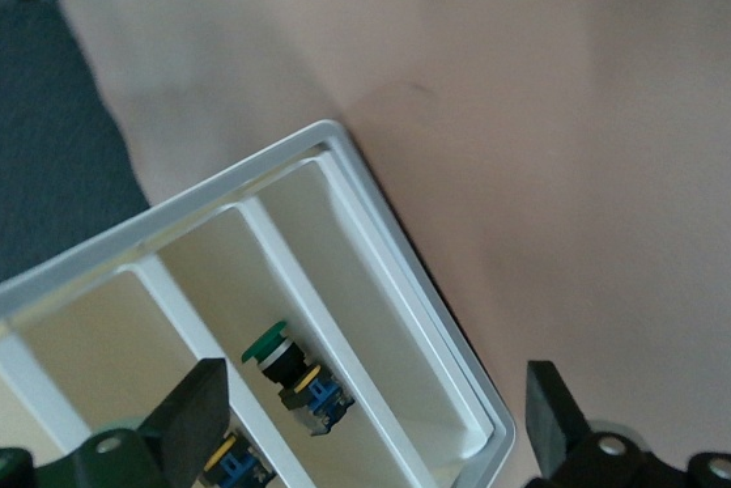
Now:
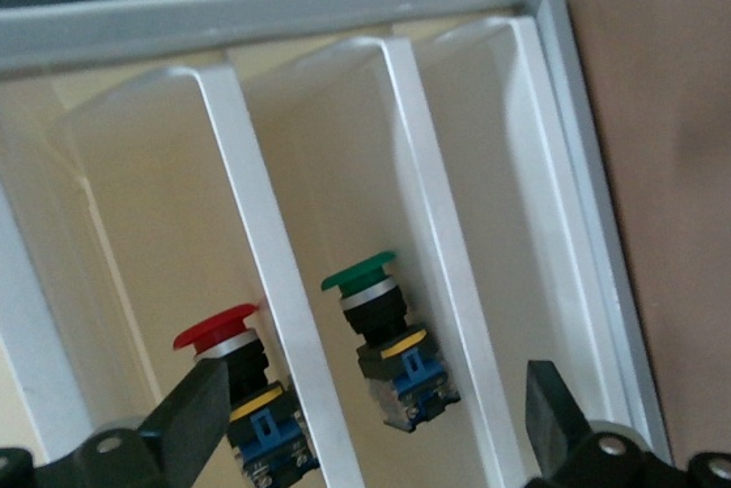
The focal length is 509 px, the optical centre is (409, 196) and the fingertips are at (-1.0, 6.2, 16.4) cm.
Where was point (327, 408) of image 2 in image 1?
[271, 437]
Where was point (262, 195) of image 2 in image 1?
[188, 314]
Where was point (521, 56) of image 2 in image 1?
[328, 177]
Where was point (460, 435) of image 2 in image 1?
[363, 425]
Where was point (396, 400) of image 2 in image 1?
[313, 416]
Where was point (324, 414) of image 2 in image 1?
[270, 441]
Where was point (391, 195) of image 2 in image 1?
[270, 286]
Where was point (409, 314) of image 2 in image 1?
[307, 358]
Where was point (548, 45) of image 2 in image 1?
[343, 165]
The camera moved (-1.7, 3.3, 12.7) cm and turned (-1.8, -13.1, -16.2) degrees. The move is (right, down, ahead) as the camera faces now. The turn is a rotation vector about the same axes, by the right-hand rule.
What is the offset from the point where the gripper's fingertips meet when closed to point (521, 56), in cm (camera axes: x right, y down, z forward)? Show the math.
Match in image 1: (328, 177)
Lens distortion: small
Corrected for the turn = (328, 177) rotated by (1.8, 13.1, 16.2) degrees = (454, 156)
Disparity in y = 156 − 56 = 100 px
Pixels from centre = 156 − 196 = -40 px
Depth = (focal length × move down − pixels from centre × move ahead) / disparity = (509 × 3.3 − (-40) × 12.7) / 100 = (1679.7 − (-508)) / 100 = 2187.7 / 100 = 21.9 cm
Right of the camera = (x − centre x) × depth / focal length = (521 − 409) × 21.9 / 509 = 4.8 cm
Down from the camera = (y − centre y) × depth / focal length = (56 − 196) × 21.9 / 509 = -6.0 cm
From the fingertips = (right, down, depth) − fingertips = (4.8, -6.0, 21.9) − (-1.0, 6.2, 16.4) = (5.8, -12.2, 5.5) cm
Is that point where the fingertips would close? no
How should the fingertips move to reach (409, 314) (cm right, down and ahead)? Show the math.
Match in image 1: (307, 358)
Lens distortion: small
Corrected for the turn = (307, 358) rotated by (1.8, 13.1, 16.2) degrees = (386, 319)
Disparity in x = 386 − 409 = -23 px
Pixels from centre = 386 − 409 = -23 px
Depth = (focal length × move right − pixels from centre × move ahead) / disparity = (509 × (-1.7) − (-23) × 12.7) / (-23) = (-865.3 − (-292.1)) / (-23) = -573.2 / (-23) = 24.9 cm
Right of the camera = (x − centre x) × depth / focal length = (409 − 409) × 24.9 / 509 = 0.0 cm
Down from the camera = (y − centre y) × depth / focal length = (314 − 196) × 24.9 / 509 = 5.8 cm
From the fingertips = (right, down, depth) − fingertips = (0.0, 5.8, 24.9) − (-1.0, 6.2, 16.4) = (1.0, -0.4, 8.5) cm
Is that point where the fingertips would close? no
